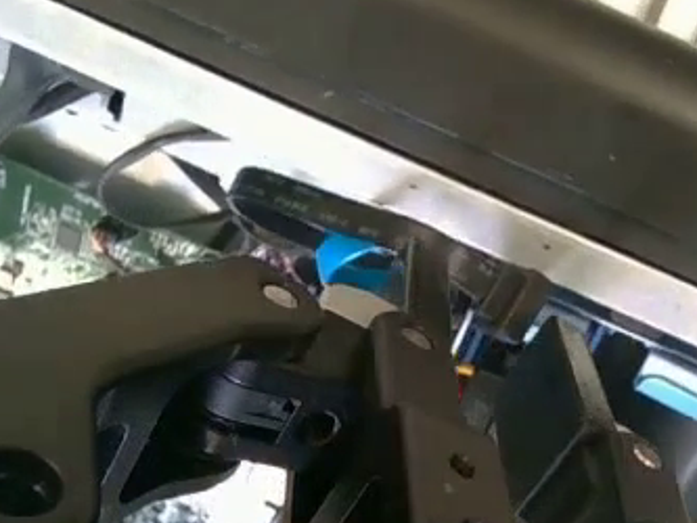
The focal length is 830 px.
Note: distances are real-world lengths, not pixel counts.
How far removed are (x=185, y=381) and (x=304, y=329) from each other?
0.67 inches

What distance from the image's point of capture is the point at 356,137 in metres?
0.164

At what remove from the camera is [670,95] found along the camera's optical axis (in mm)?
147

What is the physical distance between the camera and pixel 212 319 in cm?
10.1

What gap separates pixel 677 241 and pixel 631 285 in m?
0.012

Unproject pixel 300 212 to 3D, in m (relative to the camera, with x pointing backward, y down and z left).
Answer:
(-0.174, -0.010, 0.009)

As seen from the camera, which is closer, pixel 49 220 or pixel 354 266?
pixel 354 266

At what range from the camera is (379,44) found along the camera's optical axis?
0.156 metres

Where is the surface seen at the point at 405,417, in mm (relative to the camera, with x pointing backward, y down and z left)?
(-90, 17, -6)

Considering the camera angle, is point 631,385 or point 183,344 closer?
point 183,344

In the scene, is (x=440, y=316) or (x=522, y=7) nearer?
(x=440, y=316)

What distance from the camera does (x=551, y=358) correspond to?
0.142 m

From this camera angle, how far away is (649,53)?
0.149 m

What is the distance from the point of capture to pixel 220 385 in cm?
10.5

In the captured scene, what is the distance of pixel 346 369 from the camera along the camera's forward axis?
0.365ft

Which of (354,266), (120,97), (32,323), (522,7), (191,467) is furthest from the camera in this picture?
(120,97)

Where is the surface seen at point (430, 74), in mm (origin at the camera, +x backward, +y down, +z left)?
(-155, -34, -15)

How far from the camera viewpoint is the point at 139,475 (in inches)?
4.16

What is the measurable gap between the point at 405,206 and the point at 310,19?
0.038 metres

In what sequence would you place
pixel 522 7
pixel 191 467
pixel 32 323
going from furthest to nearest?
pixel 522 7, pixel 191 467, pixel 32 323

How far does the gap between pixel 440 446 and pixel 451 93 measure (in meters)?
0.084

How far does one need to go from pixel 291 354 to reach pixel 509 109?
2.76 inches

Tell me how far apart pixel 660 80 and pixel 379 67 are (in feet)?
0.168
